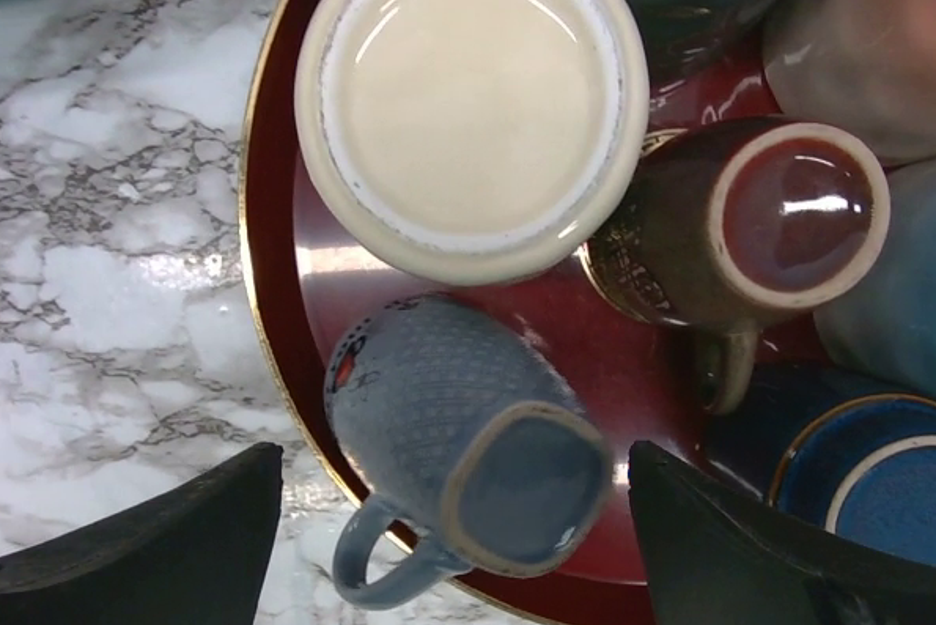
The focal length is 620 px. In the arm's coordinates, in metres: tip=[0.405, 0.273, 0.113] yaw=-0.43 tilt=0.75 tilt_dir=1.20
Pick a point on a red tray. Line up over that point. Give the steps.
Red tray: pixel (313, 281)
Going straight down, the gripper lands at: (452, 459)
Gap right in the image ≈ -0.058 m
Gap up in the image ≈ 0.046 m
Image right, in the arm's axes = (cos(yaw), sin(yaw)) = (cos(-0.43), sin(-0.43)) = (0.909, -0.417)
Image up, in the arm's axes = (-sin(yaw), cos(yaw)) = (0.417, 0.909)
Move = gap right × image right + gap up × image up = -0.058 × (0.909, -0.417) + 0.046 × (0.417, 0.909) = (-0.034, 0.066) m
Target = tip + move = (0.405, 0.273) + (-0.034, 0.066) = (0.371, 0.339) m
Distance to move = √((-0.034)² + 0.066²) = 0.074 m
Lined up before the move (within 0.02 m)? 0.074 ≥ 0.02, so no
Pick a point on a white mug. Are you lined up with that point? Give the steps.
White mug: pixel (471, 129)
Going straight down, the gripper lands at: (452, 459)
Gap right in the image ≈ 0.005 m
Gap up in the image ≈ 0.077 m
Image right, in the arm's axes = (cos(yaw), sin(yaw)) = (cos(-0.43), sin(-0.43)) = (0.909, -0.417)
Image up, in the arm's axes = (-sin(yaw), cos(yaw)) = (0.417, 0.909)
Move = gap right × image right + gap up × image up = 0.005 × (0.909, -0.417) + 0.077 × (0.417, 0.909) = (0.037, 0.068) m
Target = tip + move = (0.405, 0.273) + (0.037, 0.068) = (0.442, 0.341) m
Distance to move = √(0.037² + 0.068²) = 0.077 m
Lined up (within 0.02 m)? 0.077 ≥ 0.02, so no
